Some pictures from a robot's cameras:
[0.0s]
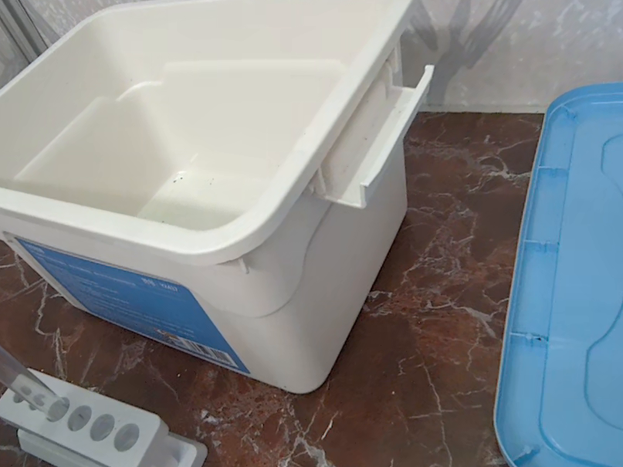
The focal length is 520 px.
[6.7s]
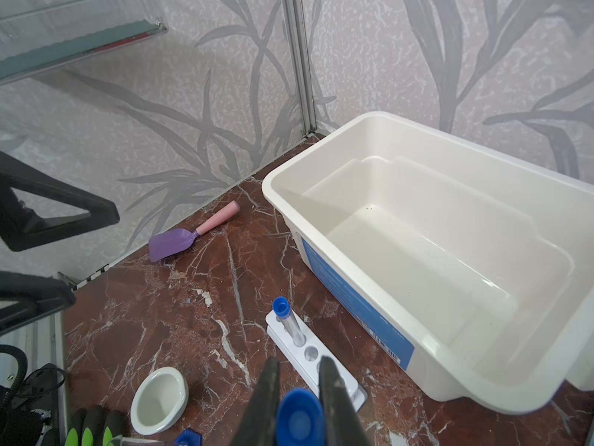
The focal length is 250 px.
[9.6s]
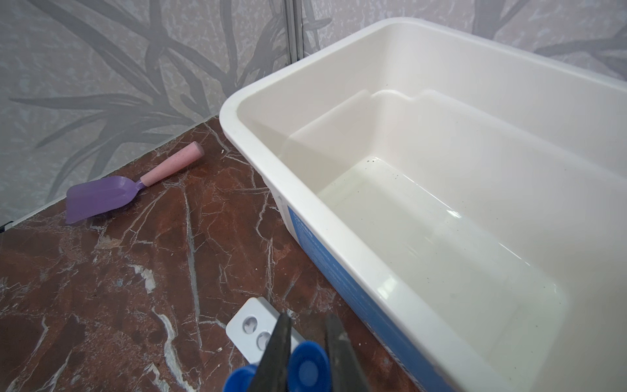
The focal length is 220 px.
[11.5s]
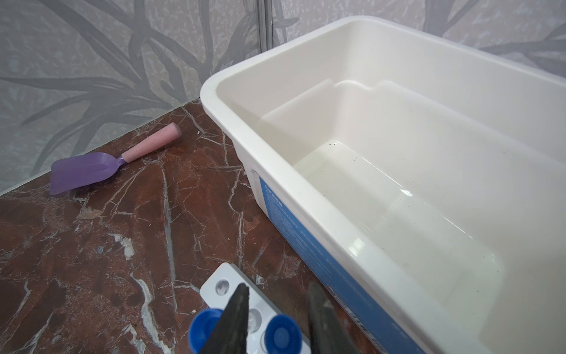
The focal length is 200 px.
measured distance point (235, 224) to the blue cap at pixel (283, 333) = 0.224 meters.
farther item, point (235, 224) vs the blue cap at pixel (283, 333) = Point (235, 224).
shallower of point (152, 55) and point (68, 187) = Point (68, 187).
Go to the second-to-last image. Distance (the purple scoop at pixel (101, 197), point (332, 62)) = 0.373 meters.
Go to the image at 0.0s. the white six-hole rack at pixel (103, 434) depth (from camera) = 0.333 meters.
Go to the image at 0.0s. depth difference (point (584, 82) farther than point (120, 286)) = 0.155 meters.
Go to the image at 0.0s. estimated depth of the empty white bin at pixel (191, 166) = 0.565 meters.
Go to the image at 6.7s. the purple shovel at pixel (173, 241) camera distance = 0.532 meters.
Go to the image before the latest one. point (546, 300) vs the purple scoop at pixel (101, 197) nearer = Point (546, 300).
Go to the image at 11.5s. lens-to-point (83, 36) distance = 0.345 meters.
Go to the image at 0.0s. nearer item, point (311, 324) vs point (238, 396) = Point (311, 324).
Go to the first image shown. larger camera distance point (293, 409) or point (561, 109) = Point (561, 109).
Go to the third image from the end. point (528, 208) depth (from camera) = 0.289 meters.
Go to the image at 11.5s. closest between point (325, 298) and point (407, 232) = Point (325, 298).
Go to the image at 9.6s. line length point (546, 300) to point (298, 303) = 0.265 meters.
